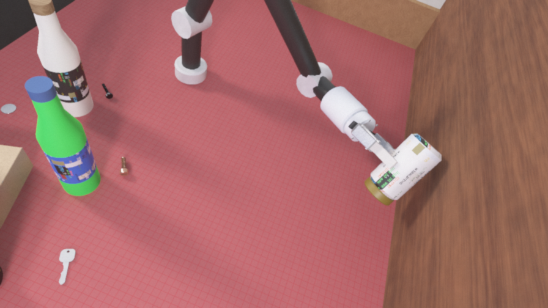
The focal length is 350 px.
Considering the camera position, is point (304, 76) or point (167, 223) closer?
point (167, 223)

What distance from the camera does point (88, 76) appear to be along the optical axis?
75.2 cm

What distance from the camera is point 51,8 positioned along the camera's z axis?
0.524 m

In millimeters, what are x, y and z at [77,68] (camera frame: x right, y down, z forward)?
(-347, -152, 612)

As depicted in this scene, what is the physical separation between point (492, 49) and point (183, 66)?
605 millimetres

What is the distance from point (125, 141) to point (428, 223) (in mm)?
567

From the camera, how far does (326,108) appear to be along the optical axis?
2.258 feet

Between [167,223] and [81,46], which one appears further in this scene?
[81,46]

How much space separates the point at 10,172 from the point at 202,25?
0.423 metres

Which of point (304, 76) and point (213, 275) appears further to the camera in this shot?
point (304, 76)

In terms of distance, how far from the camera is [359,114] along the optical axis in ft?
2.114

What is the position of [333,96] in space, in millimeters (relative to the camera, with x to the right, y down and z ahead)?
(117, -112, 677)

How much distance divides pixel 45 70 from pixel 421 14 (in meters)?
0.961

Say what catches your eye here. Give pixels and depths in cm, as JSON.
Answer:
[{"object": "jar", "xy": [405, 171], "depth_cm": 56.6}, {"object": "bottle", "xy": [61, 60], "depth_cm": 57.8}, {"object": "key", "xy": [66, 261], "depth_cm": 52.6}]

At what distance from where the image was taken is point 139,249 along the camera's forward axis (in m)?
0.563

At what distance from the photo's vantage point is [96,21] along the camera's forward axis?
86.0 centimetres

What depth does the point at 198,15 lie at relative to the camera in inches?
26.10

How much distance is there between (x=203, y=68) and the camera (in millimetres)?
790
